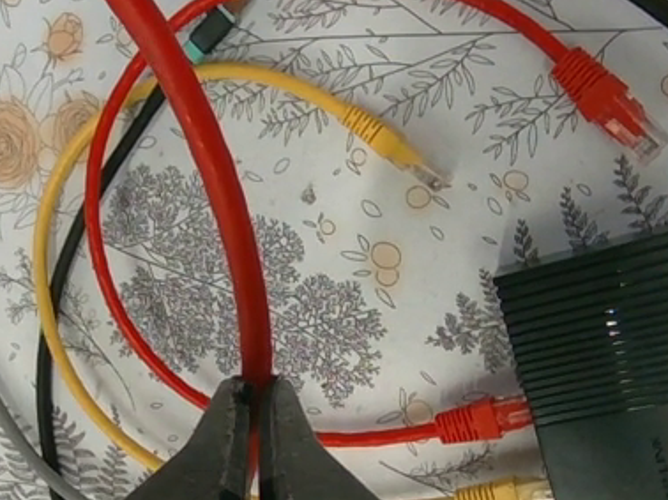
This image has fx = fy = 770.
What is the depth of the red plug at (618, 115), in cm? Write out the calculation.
Real size ≈ 4.3 cm
Opposite edges: (561, 58), (656, 153)
Apparent size = √((656 - 561)² + (153 - 58)²) = 134 px
Depth = focal length × real size / apparent size = 770 × 4.3 / 134 = 24.7 cm
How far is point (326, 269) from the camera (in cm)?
29.2
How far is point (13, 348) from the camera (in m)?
0.355
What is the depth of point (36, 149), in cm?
33.6
